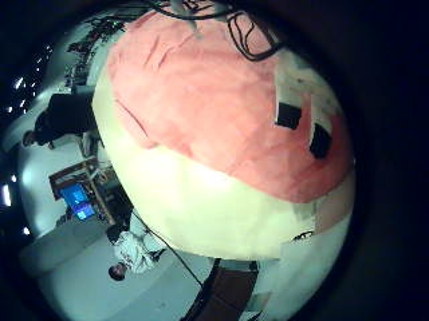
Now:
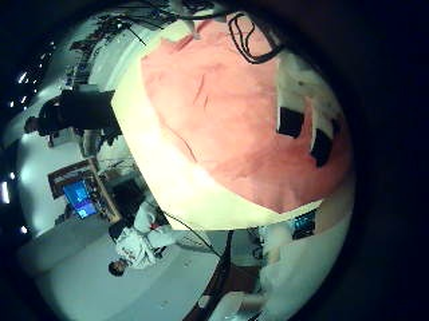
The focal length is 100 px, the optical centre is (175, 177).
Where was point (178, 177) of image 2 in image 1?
[151, 192]
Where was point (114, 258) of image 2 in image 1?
[114, 262]
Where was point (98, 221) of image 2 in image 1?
[97, 222]
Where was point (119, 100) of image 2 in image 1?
[96, 102]
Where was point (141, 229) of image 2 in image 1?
[137, 232]
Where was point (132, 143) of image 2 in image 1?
[107, 149]
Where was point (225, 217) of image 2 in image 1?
[211, 247]
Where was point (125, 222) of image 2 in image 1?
[121, 226]
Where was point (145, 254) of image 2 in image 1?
[142, 258]
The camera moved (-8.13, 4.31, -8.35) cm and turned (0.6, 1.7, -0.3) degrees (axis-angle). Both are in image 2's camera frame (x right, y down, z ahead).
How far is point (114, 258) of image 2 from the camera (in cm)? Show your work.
Same point in image 1: (114, 262)
Lens distortion: too large to triangulate
Estimated depth ~ 139.1 cm
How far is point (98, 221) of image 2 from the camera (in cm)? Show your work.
Same point in image 1: (97, 222)
Lens distortion: too large to triangulate
Estimated depth ~ 194.6 cm
